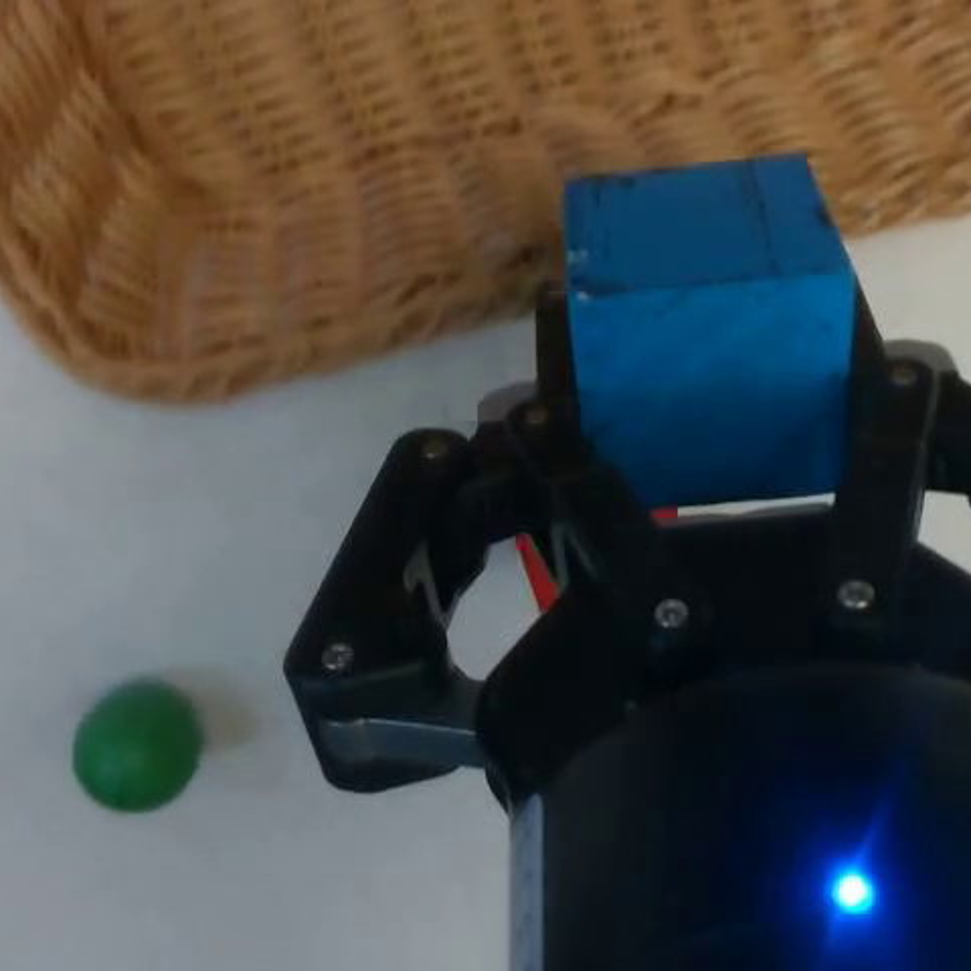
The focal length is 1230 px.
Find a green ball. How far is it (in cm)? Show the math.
Location: (136, 747)
Endpoints: (96, 704), (182, 790)
Span in pixels = sqrt((182 - 96)^2 + (790 - 704)^2) = 122 px
Actual span: about 4.3 cm
Distance from the camera = focal length * actual span / span in pixels = 1230 * 4.3 / 122 = 43.4 cm
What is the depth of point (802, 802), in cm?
10.8
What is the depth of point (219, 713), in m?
0.464
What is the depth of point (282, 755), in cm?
47.8
